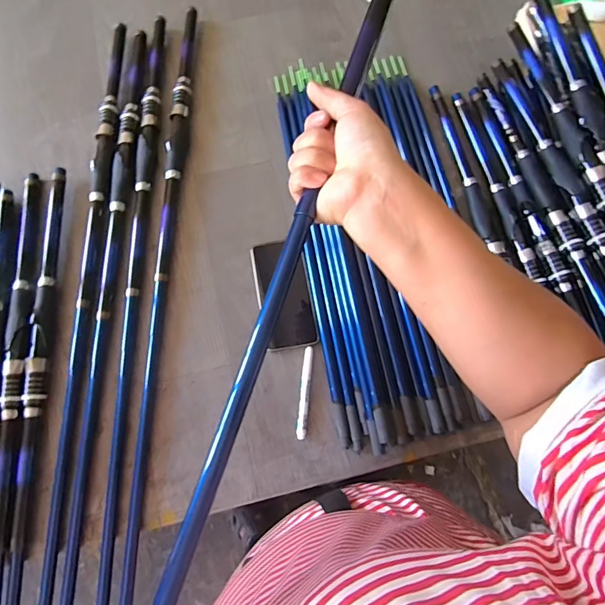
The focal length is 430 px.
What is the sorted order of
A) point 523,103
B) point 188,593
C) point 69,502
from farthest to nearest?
point 188,593 → point 523,103 → point 69,502

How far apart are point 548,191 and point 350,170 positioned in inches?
17.18

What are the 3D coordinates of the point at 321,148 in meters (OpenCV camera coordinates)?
(0.014, -0.117, 0.326)

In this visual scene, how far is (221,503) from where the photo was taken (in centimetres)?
52.1

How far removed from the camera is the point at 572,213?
577 mm

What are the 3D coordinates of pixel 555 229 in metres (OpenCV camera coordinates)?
(0.347, -0.100, 0.590)

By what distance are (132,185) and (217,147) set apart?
14.6cm

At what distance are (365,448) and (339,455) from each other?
0.036 metres

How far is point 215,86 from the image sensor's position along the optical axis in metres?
0.717

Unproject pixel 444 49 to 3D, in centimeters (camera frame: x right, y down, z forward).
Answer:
(24.7, -44.0, 75.3)

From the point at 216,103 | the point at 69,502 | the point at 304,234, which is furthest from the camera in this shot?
the point at 216,103

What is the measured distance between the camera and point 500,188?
653 millimetres

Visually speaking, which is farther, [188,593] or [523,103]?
[188,593]

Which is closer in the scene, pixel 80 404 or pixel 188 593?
pixel 80 404

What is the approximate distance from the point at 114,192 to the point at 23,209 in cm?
13.7

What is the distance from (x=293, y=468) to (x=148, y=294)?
1.021 feet

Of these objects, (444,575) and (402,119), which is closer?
(444,575)

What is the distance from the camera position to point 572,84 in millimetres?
616

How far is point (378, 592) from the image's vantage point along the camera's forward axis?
0.217 m

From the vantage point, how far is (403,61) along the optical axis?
745 millimetres

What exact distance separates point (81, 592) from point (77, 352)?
0.290m

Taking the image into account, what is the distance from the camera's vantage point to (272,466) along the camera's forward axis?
1.777ft

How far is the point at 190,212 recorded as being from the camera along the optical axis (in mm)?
649
